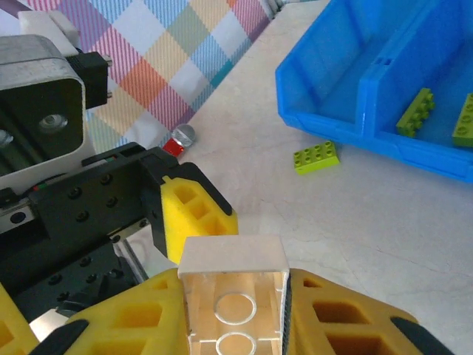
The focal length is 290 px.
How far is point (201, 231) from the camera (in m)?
0.14
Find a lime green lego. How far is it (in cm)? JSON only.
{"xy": [319, 157], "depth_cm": 41.7}
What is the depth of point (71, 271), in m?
0.15
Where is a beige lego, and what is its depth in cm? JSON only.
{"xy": [233, 276], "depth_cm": 8.3}
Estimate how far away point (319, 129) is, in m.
0.42
